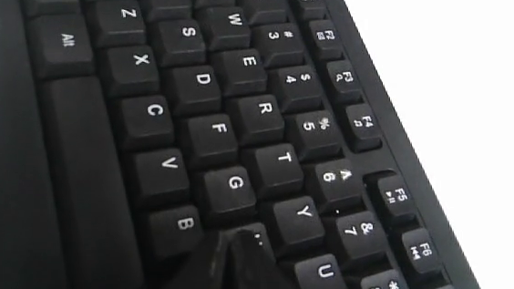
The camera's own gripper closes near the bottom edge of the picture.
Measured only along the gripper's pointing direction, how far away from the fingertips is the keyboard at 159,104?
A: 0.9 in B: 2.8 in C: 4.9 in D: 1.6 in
D: 1.6 in
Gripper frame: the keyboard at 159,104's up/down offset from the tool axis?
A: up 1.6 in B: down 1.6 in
A: up 1.6 in
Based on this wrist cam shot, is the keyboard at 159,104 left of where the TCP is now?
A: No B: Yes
B: Yes
